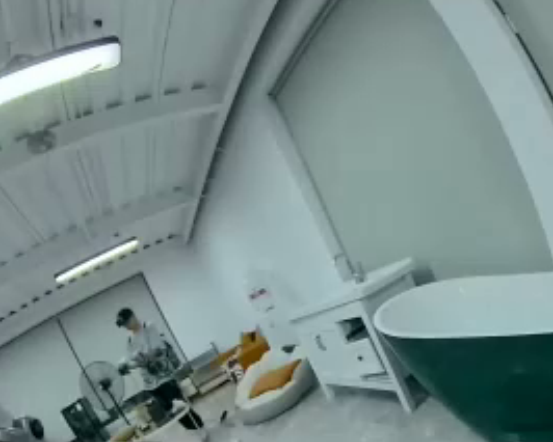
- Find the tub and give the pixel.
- (551, 351)
